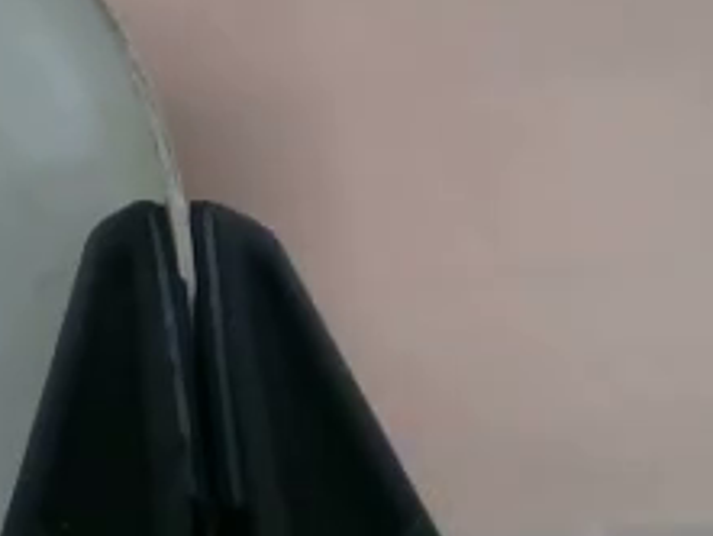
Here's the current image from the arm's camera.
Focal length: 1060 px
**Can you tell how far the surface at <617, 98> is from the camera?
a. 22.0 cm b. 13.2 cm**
a

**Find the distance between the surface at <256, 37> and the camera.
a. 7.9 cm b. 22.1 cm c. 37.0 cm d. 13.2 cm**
b

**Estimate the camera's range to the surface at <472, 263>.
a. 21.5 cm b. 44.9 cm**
a

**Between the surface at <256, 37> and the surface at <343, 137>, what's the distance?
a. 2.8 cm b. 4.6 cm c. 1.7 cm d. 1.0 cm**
a

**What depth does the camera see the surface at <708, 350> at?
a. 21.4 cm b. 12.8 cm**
a

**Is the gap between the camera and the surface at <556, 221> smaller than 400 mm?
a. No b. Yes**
b

